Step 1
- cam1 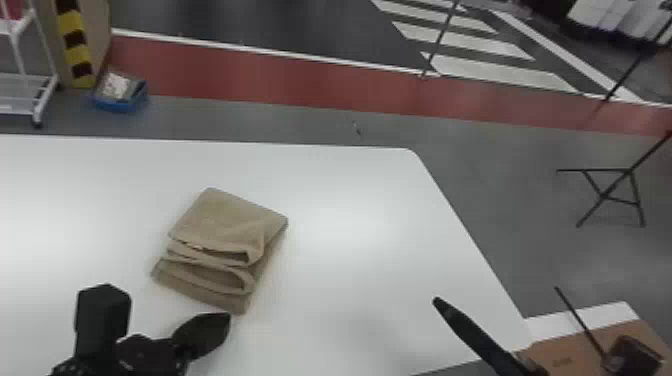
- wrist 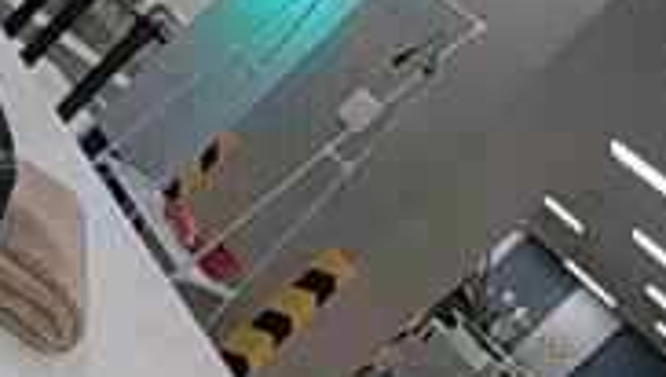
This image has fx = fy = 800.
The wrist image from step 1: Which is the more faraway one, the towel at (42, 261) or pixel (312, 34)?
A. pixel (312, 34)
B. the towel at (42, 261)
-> A
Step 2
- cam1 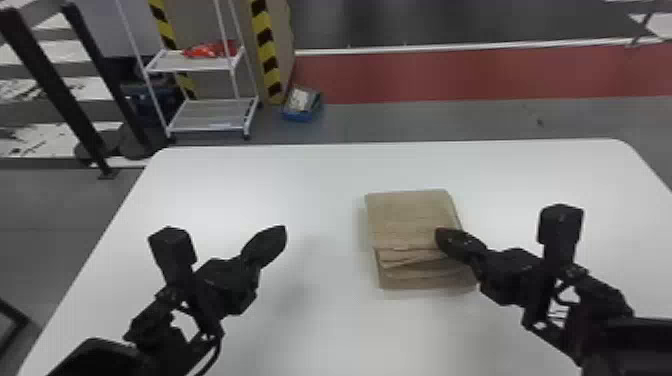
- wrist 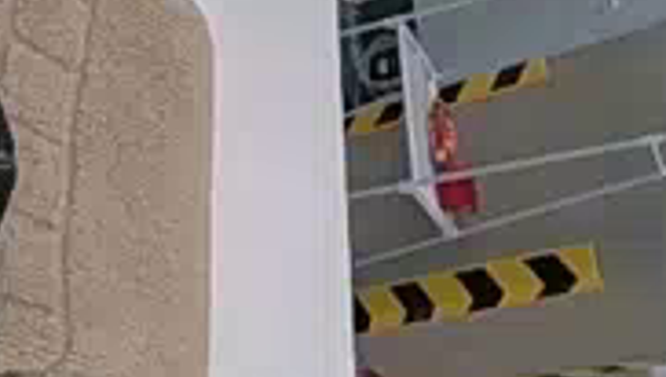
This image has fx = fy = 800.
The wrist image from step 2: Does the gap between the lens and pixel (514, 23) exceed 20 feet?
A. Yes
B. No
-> B
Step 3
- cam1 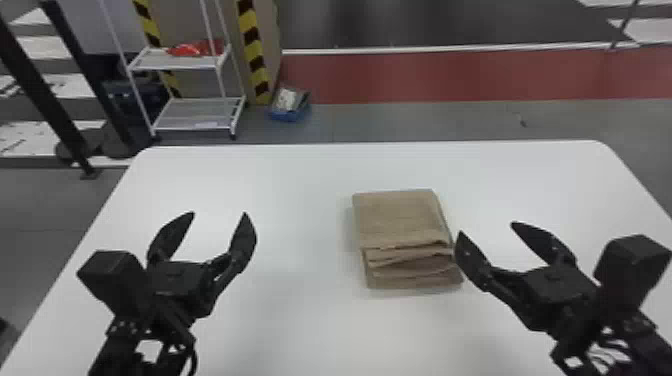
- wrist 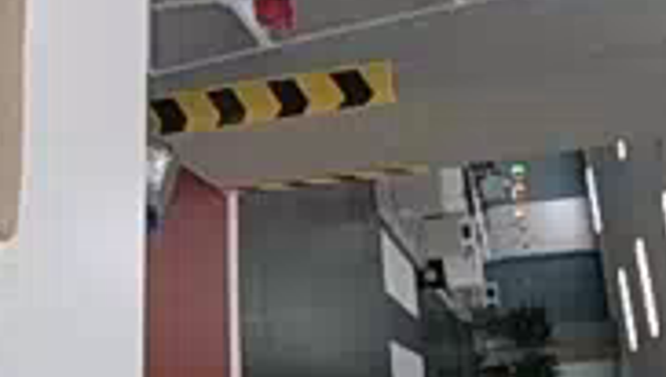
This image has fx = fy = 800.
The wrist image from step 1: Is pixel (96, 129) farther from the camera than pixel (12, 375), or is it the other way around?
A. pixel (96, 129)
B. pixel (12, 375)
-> A
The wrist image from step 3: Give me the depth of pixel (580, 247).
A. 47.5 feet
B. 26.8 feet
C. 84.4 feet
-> A
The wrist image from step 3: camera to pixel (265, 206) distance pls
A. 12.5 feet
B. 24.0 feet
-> A
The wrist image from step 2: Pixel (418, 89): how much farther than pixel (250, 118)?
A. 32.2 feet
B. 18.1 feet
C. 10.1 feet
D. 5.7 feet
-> D
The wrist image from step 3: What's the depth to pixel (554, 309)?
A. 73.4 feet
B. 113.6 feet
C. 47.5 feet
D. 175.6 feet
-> C
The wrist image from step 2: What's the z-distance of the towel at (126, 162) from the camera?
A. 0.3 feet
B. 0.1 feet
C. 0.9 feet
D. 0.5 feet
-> C
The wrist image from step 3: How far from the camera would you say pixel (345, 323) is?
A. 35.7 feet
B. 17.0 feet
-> B
